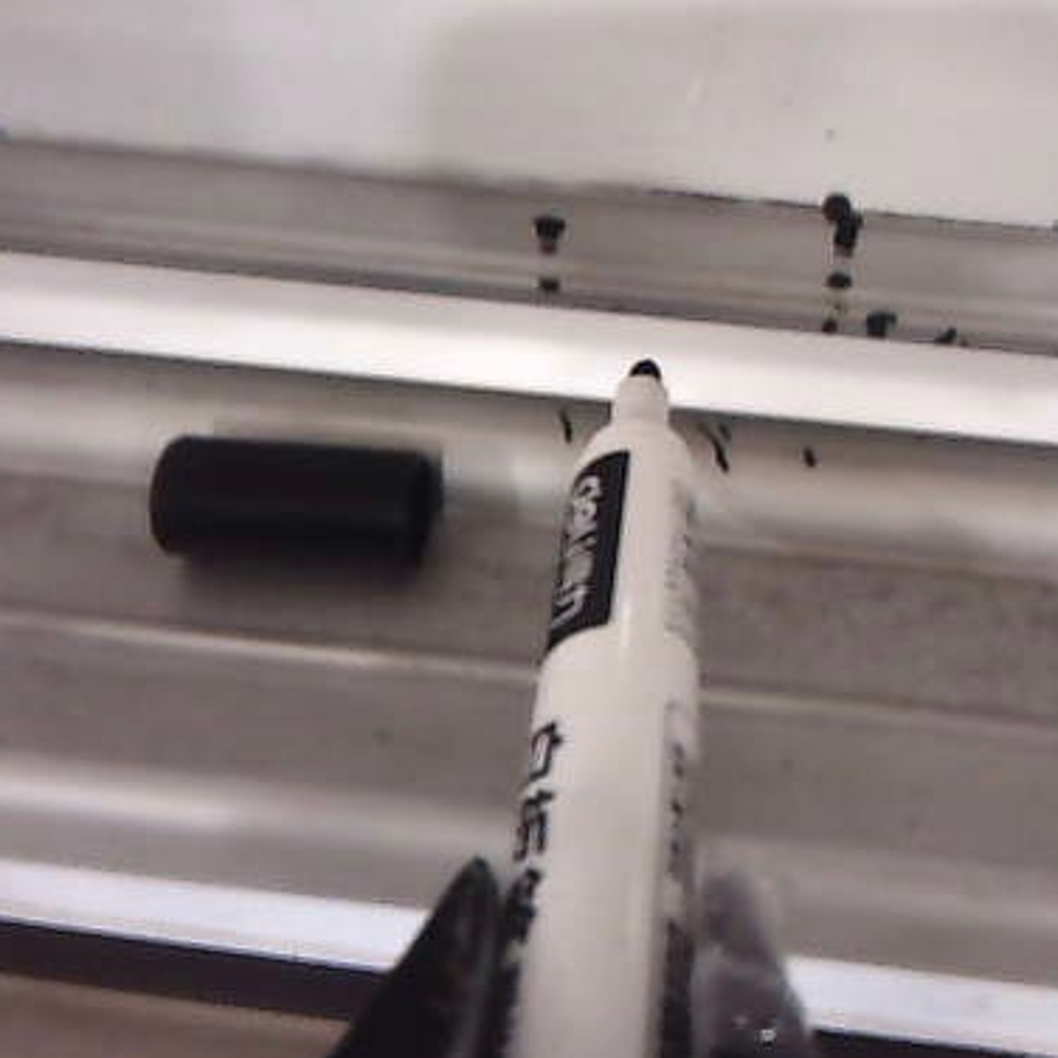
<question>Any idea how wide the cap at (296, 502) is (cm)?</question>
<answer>1.4 centimetres</answer>
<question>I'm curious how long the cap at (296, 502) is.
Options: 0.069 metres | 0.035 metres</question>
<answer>0.035 metres</answer>
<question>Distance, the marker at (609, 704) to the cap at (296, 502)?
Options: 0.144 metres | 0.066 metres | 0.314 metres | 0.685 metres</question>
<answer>0.066 metres</answer>
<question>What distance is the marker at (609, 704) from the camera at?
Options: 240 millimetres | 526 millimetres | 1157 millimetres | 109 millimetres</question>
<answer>109 millimetres</answer>
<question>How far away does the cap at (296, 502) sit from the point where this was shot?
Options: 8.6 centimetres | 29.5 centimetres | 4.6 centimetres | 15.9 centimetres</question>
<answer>15.9 centimetres</answer>
